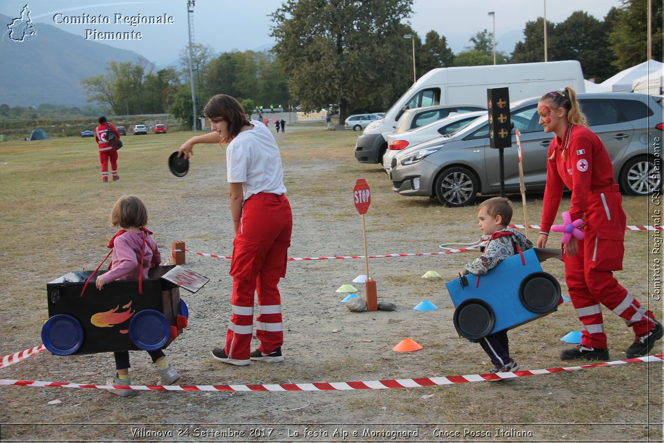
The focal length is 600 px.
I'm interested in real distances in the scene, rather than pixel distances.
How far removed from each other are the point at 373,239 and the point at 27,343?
17.6 ft

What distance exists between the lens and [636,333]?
4.21 metres

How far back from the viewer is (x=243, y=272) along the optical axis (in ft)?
14.1

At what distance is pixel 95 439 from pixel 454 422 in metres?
2.04

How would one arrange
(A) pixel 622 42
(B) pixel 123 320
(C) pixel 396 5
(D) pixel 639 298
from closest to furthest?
(B) pixel 123 320 → (D) pixel 639 298 → (A) pixel 622 42 → (C) pixel 396 5

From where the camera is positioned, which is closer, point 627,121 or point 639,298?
point 639,298

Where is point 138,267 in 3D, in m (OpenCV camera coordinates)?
(-1.33, 0.31, 4.08)

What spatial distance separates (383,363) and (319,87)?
57.0m

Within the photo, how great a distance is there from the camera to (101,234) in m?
10.3

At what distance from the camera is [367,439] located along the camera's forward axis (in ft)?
10.8

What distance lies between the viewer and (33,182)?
1975cm

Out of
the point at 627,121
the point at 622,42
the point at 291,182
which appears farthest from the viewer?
the point at 622,42

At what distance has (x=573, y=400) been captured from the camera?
143 inches

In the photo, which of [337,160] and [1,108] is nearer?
[337,160]

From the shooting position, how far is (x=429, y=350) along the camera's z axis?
4.67m

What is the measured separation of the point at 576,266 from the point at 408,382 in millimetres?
1435

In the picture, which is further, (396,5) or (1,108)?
(396,5)

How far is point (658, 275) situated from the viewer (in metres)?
6.07

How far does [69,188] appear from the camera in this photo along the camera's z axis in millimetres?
17828

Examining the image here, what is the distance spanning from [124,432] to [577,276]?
3125 millimetres

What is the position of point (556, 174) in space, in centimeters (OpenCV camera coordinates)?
(166, -34, 441)

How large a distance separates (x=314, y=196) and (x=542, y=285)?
1105cm

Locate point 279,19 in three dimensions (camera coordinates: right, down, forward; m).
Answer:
(-5.49, -20.99, 61.81)
